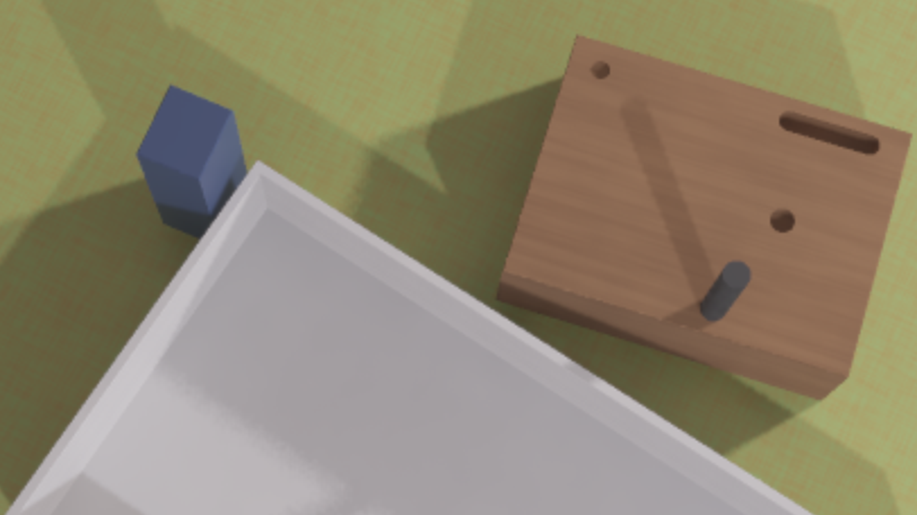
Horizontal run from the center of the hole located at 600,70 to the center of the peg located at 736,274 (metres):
0.13
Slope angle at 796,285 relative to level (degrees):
0
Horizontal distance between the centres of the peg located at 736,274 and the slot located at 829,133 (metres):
0.11
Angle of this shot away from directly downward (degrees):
15
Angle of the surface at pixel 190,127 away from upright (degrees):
90
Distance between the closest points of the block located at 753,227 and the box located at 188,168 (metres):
0.14
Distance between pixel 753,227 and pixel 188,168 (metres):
0.28
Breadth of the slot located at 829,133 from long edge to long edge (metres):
0.01
